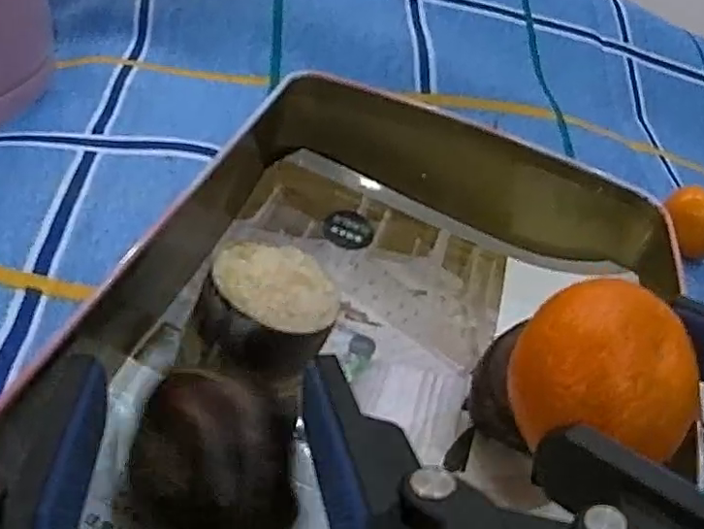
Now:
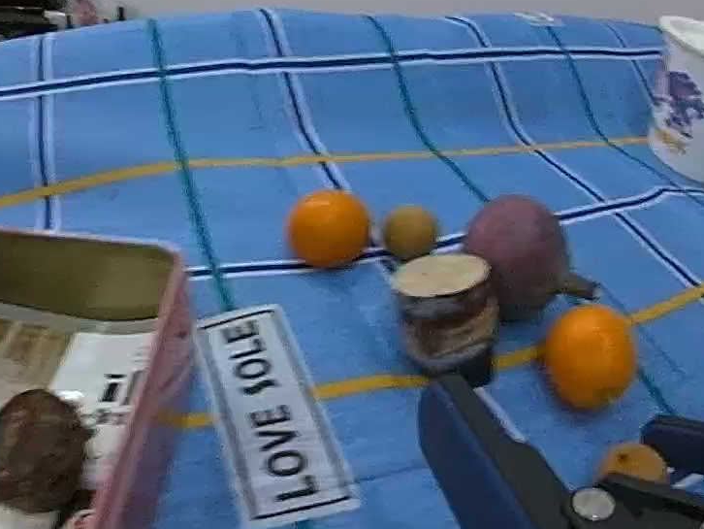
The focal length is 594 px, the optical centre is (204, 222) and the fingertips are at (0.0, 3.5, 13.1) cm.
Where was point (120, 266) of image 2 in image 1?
[561, 199]
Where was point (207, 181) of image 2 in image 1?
[579, 140]
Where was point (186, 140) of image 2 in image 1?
[554, 93]
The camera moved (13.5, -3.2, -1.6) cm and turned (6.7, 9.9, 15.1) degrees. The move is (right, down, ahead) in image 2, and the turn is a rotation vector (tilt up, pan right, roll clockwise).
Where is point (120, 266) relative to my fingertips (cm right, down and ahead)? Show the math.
Same point in image 1: (561, 199)
Lens distortion: too large to triangulate
Estimated depth ≈ 21.9 cm
Right of the camera = (x - centre x) × depth / focal length = (120 - 204) × 21.9 / 594 = -3.1 cm
Down from the camera = (y - centre y) × depth / focal length = (266 - 222) × 21.9 / 594 = 1.6 cm
From the fingertips = (right, down, depth) - fingertips = (-3.1, 1.6, 21.9) - (0.0, 3.5, 13.1) = (-3.1, -1.9, 8.8) cm
Would the fingertips close on that exact spot? no
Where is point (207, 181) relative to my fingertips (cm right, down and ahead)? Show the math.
Same point in image 1: (579, 140)
Lens distortion: too large to triangulate
Estimated depth ≈ 31.9 cm
Right of the camera = (x - centre x) × depth / focal length = (207 - 204) × 31.9 / 594 = 0.2 cm
Down from the camera = (y - centre y) × depth / focal length = (181 - 222) × 31.9 / 594 = -2.2 cm
From the fingertips = (right, down, depth) - fingertips = (0.2, -2.2, 31.9) - (0.0, 3.5, 13.1) = (0.2, -5.7, 18.8) cm
Would the fingertips close on that exact spot? no
